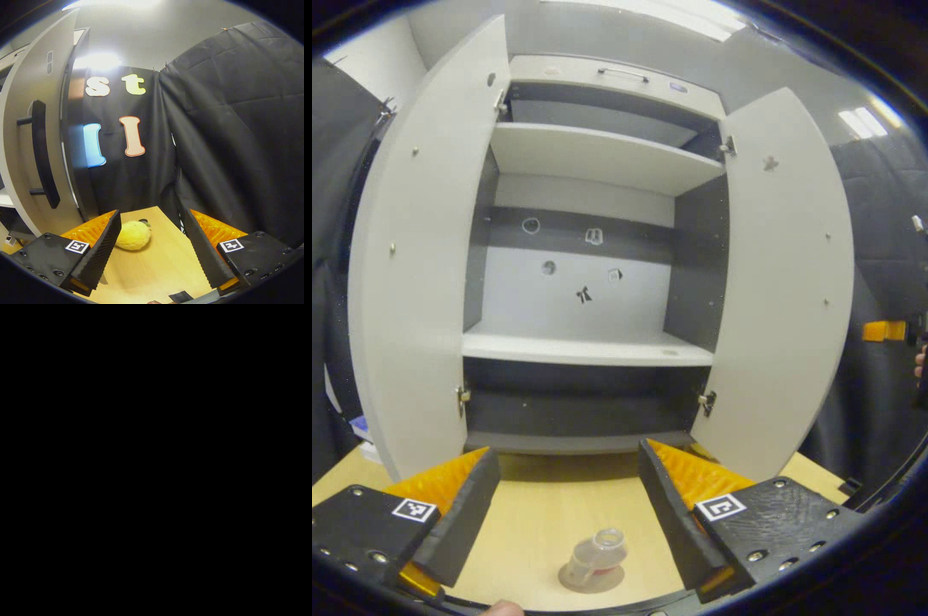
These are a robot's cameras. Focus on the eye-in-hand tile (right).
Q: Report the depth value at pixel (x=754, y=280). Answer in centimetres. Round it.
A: 46 centimetres.
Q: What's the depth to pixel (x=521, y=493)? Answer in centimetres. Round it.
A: 42 centimetres.
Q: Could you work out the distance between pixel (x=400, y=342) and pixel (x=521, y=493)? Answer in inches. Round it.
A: 19 inches.
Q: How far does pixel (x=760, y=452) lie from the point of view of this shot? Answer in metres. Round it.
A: 0.36 metres.
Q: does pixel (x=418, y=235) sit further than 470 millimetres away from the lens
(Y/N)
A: N.
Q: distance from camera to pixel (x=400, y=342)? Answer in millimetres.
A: 186 millimetres.
